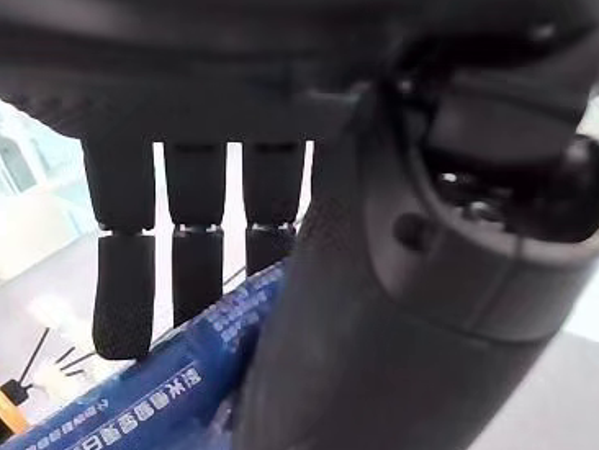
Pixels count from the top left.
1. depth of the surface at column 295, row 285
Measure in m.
0.072
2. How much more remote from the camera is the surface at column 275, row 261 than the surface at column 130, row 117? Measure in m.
0.082
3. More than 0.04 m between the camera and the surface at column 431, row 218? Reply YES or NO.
YES
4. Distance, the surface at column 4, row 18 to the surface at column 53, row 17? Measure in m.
0.005
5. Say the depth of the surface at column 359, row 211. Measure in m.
0.059
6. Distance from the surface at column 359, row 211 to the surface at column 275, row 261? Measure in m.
0.100
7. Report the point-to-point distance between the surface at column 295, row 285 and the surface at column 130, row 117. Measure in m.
0.035
